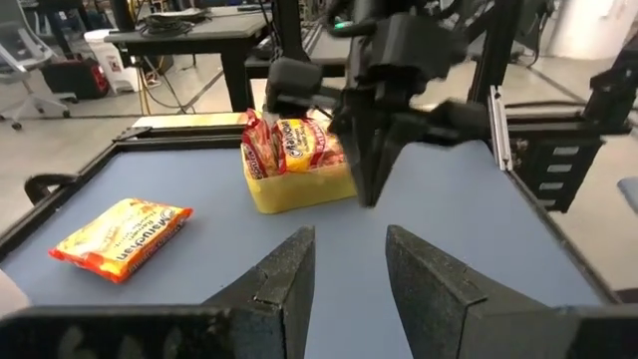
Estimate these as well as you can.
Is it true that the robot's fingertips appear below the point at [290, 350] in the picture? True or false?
False

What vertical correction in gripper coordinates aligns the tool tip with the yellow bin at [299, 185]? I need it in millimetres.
Down 105 millimetres

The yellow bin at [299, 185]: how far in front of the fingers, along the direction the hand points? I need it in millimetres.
330 millimetres

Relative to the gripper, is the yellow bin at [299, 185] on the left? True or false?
True

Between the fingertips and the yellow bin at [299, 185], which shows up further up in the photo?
The yellow bin at [299, 185]

